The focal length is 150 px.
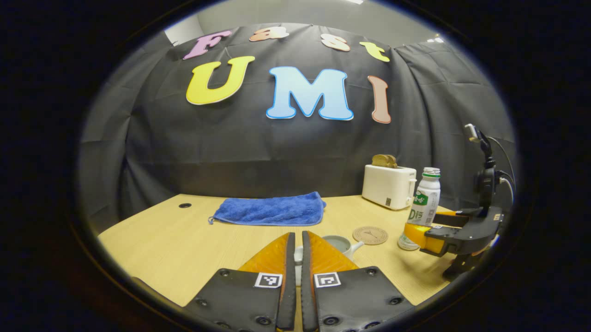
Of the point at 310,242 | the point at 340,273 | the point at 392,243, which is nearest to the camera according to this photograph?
the point at 340,273

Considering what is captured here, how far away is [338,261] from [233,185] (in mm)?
632

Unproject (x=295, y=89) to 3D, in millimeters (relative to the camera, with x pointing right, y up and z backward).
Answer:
(-15, 423, -612)

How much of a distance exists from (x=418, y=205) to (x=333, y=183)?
47.2cm

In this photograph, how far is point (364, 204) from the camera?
57.7cm

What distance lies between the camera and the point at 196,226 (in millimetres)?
335

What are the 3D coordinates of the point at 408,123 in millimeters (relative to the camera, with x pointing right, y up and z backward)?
(664, 310, -679)

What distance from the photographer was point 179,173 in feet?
1.83

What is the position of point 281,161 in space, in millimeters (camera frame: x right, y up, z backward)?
(-74, 38, -633)

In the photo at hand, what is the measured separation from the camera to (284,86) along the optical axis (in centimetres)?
60.4

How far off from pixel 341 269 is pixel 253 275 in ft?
0.18

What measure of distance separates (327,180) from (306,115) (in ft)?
1.13

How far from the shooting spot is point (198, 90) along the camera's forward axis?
49.6 cm

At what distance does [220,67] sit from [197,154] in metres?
0.54

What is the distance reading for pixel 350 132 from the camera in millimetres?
659

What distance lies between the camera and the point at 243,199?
0.54m

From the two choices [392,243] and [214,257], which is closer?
[214,257]

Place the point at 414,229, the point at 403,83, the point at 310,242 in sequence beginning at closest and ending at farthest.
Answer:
the point at 310,242, the point at 414,229, the point at 403,83

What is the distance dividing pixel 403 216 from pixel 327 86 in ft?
2.40

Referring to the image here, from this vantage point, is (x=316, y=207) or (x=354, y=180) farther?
(x=354, y=180)

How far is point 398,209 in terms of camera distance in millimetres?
466

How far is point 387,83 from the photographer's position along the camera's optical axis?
2.204 ft

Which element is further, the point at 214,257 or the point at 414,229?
the point at 214,257
